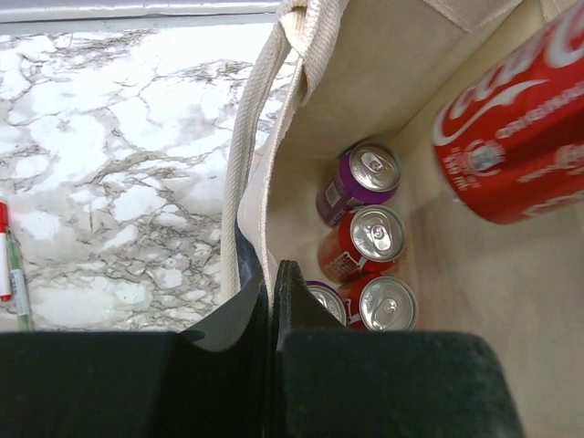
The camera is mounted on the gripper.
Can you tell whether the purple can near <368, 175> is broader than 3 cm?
yep
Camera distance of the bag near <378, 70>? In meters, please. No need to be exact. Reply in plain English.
The bag near <378, 70> appears at a camera distance of 0.26 m.
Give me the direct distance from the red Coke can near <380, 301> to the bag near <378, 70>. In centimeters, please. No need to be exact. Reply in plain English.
The distance of the red Coke can near <380, 301> from the bag near <378, 70> is about 19 cm.
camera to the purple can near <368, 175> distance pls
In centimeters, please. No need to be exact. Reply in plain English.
Looking through the camera, the purple can near <368, 175> is about 34 cm away.
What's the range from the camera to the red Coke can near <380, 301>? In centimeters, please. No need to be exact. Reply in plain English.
The camera sees the red Coke can near <380, 301> at a depth of 31 cm.
